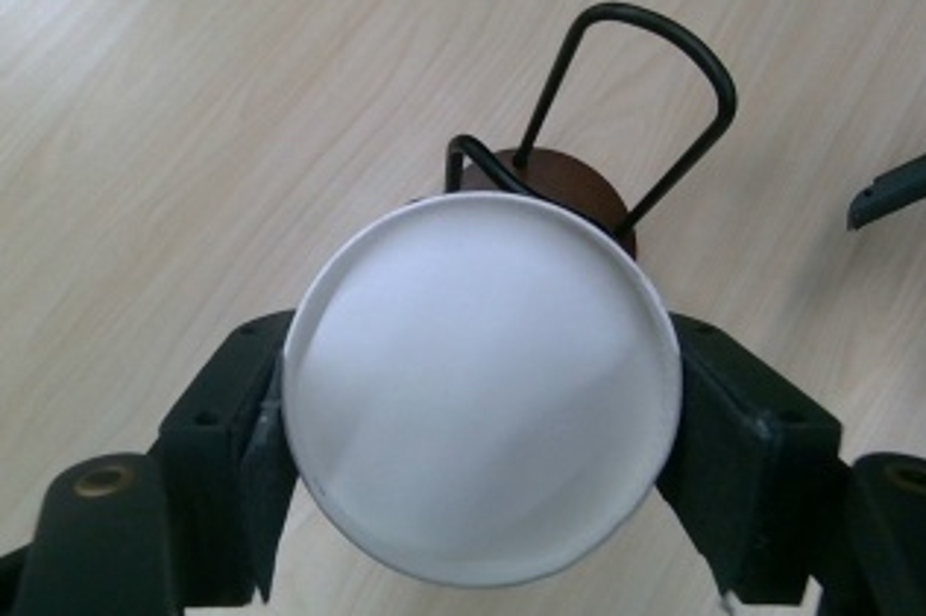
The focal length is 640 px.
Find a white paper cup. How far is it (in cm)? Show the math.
Location: (484, 368)
Opposite edges: (285, 390), (678, 390)
Apparent size = 678 - 285 = 393 px
Physical size ≈ 5.2 cm
Depth = focal length · physical size / apparent size = 640 · 5.2 / 393 = 8.5 cm
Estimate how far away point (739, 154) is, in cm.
35.7
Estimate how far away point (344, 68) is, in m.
0.364
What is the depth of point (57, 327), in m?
0.320
